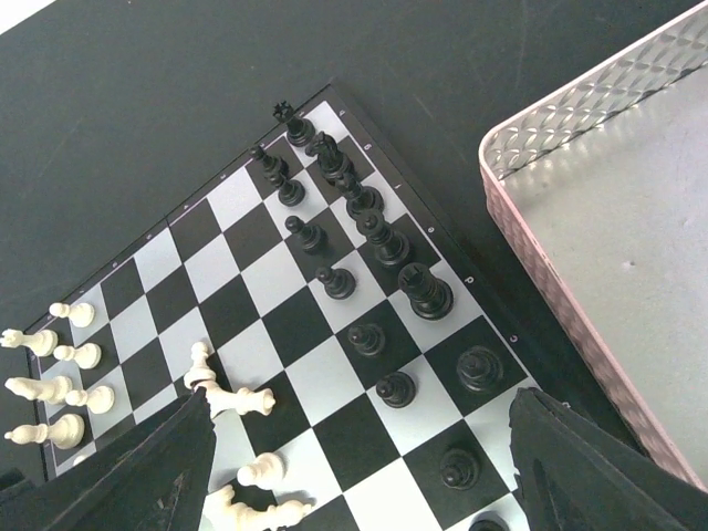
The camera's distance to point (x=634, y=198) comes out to 19 centimeters.
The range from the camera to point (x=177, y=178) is 31 centimeters.
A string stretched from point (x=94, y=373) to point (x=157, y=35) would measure 30 centimeters.
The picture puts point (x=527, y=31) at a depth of 24 centimeters.
